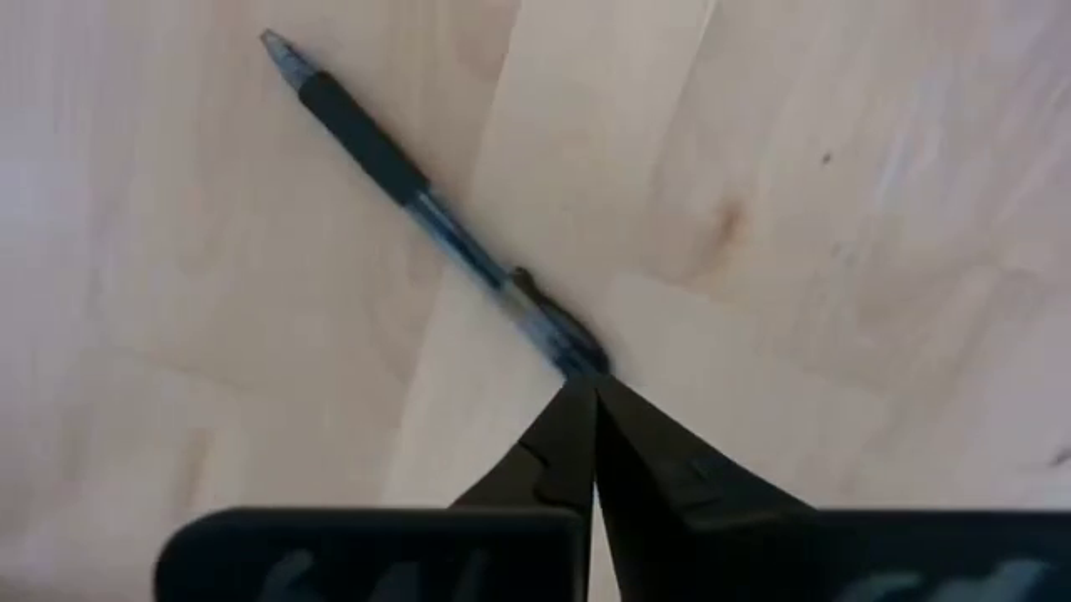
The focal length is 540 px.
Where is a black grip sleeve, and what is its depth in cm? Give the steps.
Pixel: (325, 97)
Edges: (309, 81), (415, 195)
Apparent size = sqrt((415 - 309)^2 + (195 - 81)^2) = 156 px
True size ≈ 3.8 cm
Depth = focal length * true size / apparent size = 540 * 3.8 / 156 = 13.2 cm
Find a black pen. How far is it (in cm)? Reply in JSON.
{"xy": [559, 335], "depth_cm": 15.3}
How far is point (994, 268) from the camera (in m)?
0.147
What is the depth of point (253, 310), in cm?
15.6
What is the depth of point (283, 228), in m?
0.149
